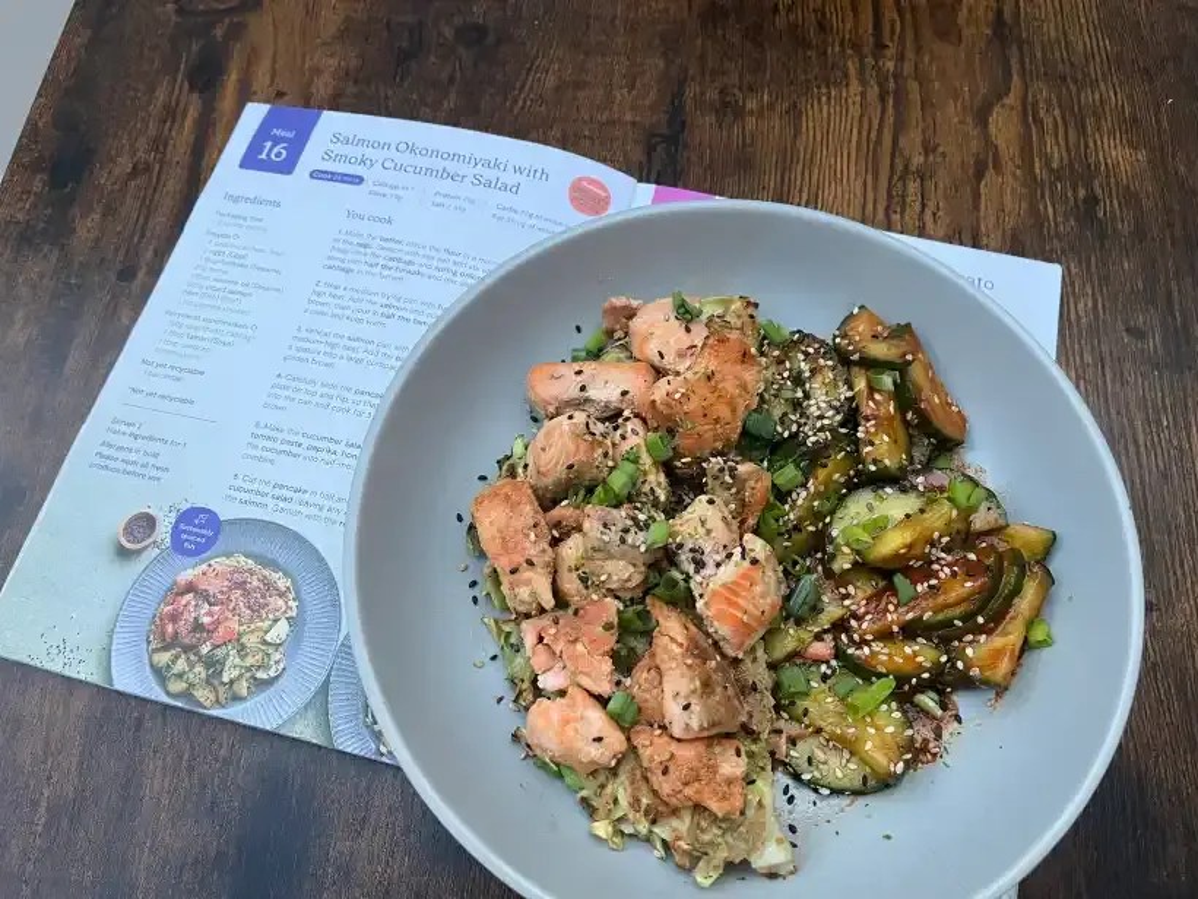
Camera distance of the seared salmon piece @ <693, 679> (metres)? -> Around 0.366 m
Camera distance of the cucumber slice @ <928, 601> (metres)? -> Around 0.387 m
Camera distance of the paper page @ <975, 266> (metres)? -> Around 0.483 m
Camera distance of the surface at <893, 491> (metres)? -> Around 0.405 m
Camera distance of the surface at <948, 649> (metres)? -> Around 0.391 m
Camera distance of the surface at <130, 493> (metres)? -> Around 0.456 m
